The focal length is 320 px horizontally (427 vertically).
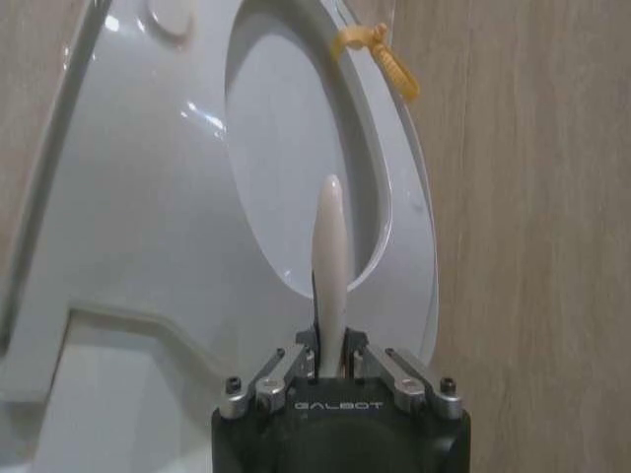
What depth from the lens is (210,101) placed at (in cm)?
25.8

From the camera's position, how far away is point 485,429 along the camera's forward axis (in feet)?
1.94

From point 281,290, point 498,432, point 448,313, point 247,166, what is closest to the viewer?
point 281,290

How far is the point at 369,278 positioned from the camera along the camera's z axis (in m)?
0.35

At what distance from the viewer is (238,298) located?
0.26 metres

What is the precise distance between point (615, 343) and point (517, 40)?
512 mm

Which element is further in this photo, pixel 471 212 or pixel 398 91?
pixel 471 212

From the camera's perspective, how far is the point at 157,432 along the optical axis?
0.781ft

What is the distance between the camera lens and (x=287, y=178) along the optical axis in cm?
38.8

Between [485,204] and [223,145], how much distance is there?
614mm

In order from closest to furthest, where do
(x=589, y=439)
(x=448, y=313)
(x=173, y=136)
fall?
(x=173, y=136), (x=589, y=439), (x=448, y=313)

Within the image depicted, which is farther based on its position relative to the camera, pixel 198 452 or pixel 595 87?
pixel 595 87

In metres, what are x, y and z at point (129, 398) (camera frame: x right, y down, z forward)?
(-0.130, 0.082, 0.224)

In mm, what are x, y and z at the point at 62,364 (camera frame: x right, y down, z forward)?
(-158, 57, 200)

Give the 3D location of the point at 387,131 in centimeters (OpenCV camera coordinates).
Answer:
(9.6, -11.2, 43.3)

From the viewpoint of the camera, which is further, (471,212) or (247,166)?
(471,212)

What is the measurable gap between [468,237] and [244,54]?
21.58 inches

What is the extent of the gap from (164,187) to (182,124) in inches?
1.59

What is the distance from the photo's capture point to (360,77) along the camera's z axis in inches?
17.18

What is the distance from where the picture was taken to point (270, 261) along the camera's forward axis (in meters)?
0.27

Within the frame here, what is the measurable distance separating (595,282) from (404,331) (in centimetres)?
37.4

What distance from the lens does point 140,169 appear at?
0.727ft

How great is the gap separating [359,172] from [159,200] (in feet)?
0.86
